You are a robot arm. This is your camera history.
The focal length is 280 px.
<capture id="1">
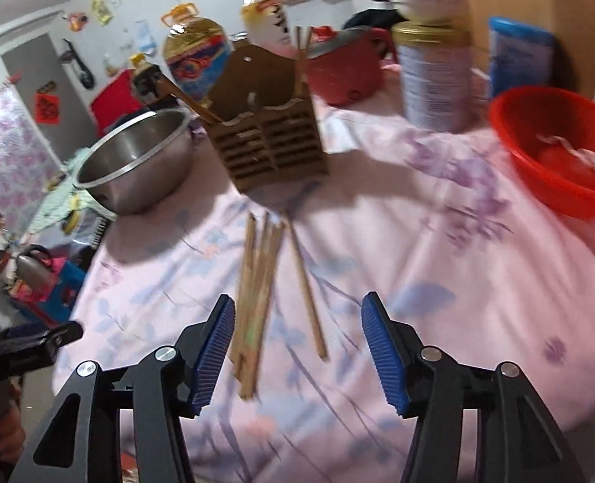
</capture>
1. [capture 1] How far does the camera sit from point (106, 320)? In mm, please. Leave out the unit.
324
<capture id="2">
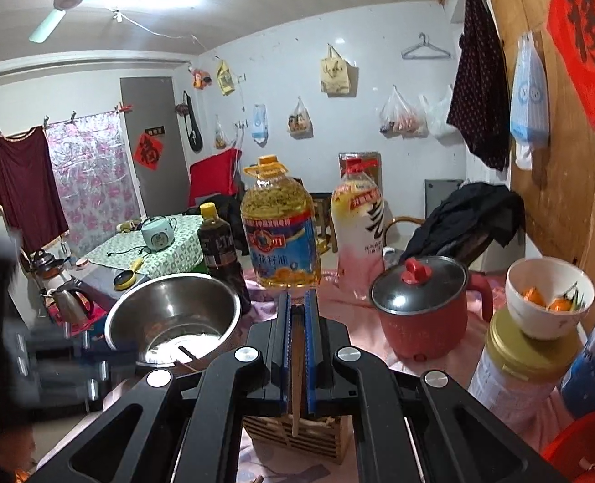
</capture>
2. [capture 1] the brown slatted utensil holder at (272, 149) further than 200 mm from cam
Yes
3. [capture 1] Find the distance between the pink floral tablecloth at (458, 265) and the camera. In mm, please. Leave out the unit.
246
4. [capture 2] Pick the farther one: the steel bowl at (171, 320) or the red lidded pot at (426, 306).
steel bowl
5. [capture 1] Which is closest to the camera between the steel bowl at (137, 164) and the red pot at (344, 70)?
steel bowl
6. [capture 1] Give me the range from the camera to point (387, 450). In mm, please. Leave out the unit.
159
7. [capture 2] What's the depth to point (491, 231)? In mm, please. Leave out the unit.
776
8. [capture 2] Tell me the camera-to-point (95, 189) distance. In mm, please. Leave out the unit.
2008
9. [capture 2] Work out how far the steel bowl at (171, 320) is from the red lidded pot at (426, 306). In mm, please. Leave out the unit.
522
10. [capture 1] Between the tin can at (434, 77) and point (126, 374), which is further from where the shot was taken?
tin can at (434, 77)
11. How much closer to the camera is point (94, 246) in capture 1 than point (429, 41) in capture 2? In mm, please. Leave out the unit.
454
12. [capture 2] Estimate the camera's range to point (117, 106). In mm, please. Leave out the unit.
2103
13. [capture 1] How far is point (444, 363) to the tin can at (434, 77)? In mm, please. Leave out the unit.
408
